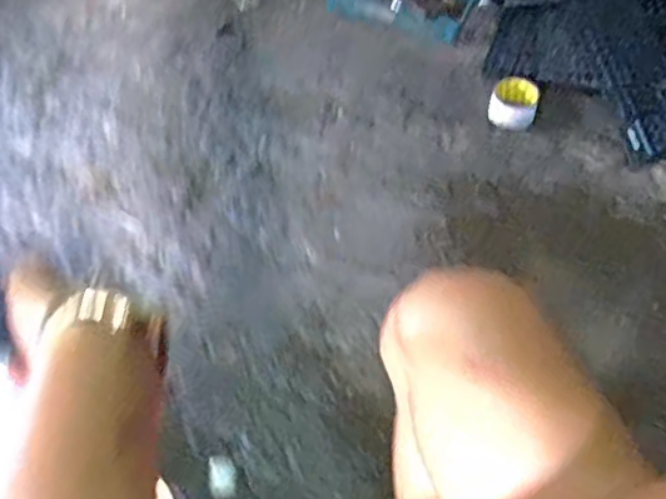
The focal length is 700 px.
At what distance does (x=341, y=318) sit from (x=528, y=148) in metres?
0.476

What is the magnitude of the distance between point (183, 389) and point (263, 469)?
0.159 m

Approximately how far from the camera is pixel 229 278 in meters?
1.049

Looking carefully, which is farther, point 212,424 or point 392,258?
point 392,258

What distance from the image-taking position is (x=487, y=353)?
1.461ft

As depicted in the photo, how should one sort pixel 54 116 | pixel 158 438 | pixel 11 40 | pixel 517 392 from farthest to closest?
pixel 11 40 > pixel 54 116 > pixel 158 438 > pixel 517 392

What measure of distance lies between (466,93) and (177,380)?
75.9 cm

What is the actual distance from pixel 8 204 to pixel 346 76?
2.095 feet

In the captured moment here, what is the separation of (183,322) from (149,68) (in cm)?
59.6

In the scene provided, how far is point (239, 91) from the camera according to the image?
1326 mm

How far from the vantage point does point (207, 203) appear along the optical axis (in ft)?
3.732

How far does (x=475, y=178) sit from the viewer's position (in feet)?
3.838

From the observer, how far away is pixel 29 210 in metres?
1.159

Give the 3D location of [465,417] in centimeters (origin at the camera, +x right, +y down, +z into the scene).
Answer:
(8.5, 10.8, 44.8)

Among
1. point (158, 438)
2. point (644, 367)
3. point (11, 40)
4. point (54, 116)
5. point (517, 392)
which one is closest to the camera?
point (517, 392)

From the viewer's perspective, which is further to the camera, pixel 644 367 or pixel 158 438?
pixel 644 367

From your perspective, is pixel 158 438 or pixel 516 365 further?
pixel 158 438

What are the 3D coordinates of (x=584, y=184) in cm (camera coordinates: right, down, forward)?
(42.6, -11.0, 117.6)

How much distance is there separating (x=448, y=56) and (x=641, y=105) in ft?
1.209

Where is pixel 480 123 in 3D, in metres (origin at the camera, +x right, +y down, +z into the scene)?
(0.268, -0.230, 1.265)

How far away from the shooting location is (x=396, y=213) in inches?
44.18

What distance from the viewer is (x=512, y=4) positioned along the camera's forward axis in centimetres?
138.7

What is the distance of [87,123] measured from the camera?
4.204 feet
